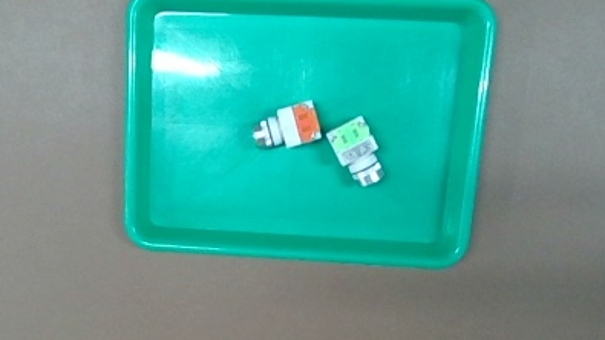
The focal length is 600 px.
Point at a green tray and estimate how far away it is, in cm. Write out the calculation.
Position in the image: (308, 247)
Endpoints: (124, 120), (485, 133)
Size in pixels = sqrt((485 - 124)^2 + (133 - 120)^2) = 361 px
Physical size: about 34.3 cm
Distance = focal length * physical size / size in pixels = 600 * 34.3 / 361 = 57.0 cm
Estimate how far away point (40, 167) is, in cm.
61.5
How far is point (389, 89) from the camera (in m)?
0.569
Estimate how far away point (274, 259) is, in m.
0.615
